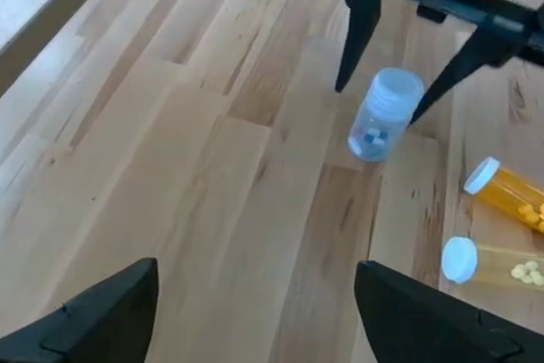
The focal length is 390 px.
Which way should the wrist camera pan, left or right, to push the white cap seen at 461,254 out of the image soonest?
left
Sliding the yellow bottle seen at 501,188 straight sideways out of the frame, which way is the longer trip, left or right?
left
